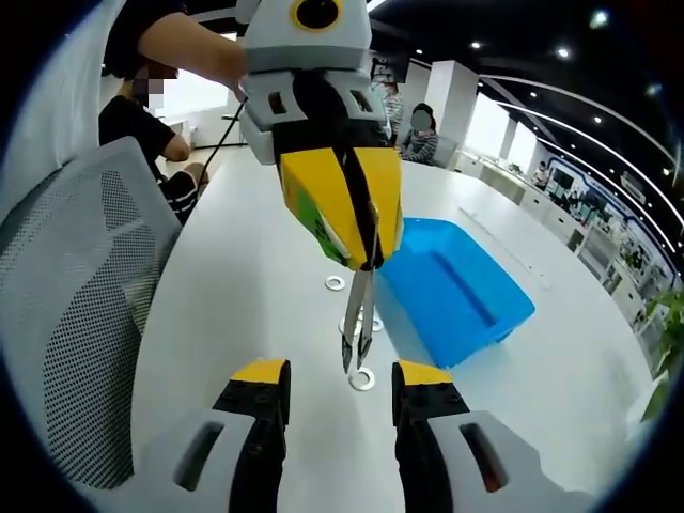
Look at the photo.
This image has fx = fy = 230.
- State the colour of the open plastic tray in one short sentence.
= The tray is blue.
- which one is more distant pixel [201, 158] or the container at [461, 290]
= pixel [201, 158]
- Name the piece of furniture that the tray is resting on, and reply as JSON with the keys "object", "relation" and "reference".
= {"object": "tray", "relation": "on", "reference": "table"}
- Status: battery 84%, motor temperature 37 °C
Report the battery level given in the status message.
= 84%
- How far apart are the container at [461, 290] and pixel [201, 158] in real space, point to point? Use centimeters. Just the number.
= 401
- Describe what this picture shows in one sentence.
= A gripper is over a white table with metal rings and a plastic tray on it, in a bright office with people in the background.
